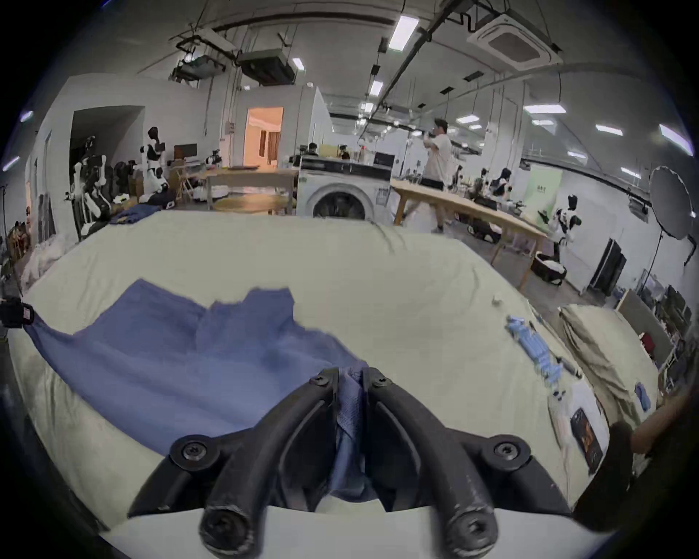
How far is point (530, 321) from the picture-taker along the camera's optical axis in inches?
17.34

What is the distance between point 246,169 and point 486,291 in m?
1.661

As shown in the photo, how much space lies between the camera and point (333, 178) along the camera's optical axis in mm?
1180

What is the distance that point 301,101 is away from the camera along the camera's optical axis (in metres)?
4.266

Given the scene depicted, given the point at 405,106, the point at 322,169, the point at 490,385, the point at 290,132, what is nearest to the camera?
the point at 490,385

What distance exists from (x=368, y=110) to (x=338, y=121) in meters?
1.199

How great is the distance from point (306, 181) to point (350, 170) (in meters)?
0.282

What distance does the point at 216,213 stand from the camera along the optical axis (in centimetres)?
82.5

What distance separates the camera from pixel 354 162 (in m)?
1.146

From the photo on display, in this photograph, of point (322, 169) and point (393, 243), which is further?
point (322, 169)

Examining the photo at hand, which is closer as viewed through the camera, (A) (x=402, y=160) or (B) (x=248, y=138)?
(B) (x=248, y=138)

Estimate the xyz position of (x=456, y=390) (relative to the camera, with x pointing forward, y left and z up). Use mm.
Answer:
(266, -167, -173)

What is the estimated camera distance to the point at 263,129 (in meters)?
4.888

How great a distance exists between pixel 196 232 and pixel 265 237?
0.948ft

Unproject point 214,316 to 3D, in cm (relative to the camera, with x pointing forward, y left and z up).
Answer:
(28.8, 21.9, -6.0)

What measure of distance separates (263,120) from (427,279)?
6.901 m

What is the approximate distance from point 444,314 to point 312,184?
3.671 feet

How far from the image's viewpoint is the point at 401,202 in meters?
1.311

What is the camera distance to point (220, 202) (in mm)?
1527

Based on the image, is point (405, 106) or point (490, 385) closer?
point (490, 385)

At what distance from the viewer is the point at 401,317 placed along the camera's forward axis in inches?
15.67

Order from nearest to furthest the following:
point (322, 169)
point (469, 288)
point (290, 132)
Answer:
1. point (469, 288)
2. point (322, 169)
3. point (290, 132)

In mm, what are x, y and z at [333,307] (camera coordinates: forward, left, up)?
(396, 30, -53)
